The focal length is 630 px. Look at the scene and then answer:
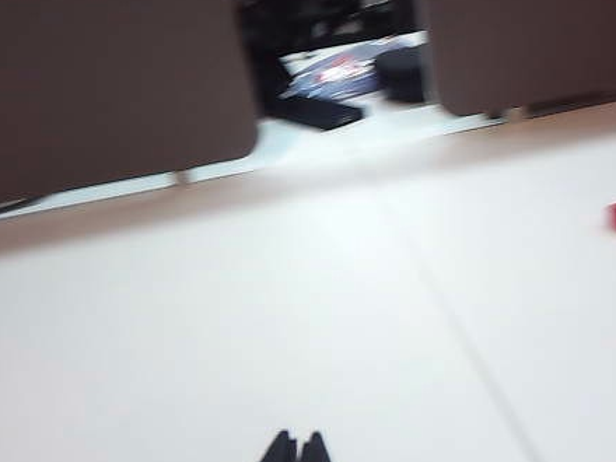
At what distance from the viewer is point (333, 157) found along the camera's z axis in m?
0.73

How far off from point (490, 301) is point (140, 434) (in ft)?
0.75

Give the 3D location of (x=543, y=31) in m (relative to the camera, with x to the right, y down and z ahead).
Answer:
(0.260, -0.220, 0.679)

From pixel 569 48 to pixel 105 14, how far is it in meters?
0.49

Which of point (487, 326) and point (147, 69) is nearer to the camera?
point (487, 326)

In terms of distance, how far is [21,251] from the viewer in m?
0.64

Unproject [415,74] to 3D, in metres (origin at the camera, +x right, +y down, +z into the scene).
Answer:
(0.146, -0.213, 0.853)

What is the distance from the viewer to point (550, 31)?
68.0 centimetres

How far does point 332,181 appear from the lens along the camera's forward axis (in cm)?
66.8

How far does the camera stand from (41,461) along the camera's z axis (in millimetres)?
366

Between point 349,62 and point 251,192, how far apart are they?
441 millimetres

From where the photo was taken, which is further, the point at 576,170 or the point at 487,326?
the point at 576,170

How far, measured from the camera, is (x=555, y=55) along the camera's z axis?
694 millimetres

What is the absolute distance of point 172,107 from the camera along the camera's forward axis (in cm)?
67.7

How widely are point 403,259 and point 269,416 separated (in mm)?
180

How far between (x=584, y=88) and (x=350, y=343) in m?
0.49

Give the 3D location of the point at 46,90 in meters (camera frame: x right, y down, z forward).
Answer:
(-0.258, -0.140, 0.657)

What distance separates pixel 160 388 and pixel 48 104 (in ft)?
1.26

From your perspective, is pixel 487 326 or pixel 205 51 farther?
pixel 205 51

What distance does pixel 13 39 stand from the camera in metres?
0.63

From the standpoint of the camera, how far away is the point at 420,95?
865 mm
